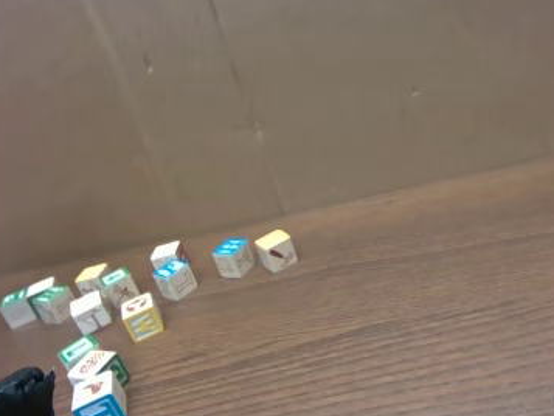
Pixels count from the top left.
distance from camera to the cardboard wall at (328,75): 58 centimeters.
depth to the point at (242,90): 60 centimeters.
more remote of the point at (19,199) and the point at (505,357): The point at (19,199).
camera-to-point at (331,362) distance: 38 centimeters.
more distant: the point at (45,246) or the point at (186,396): The point at (45,246).
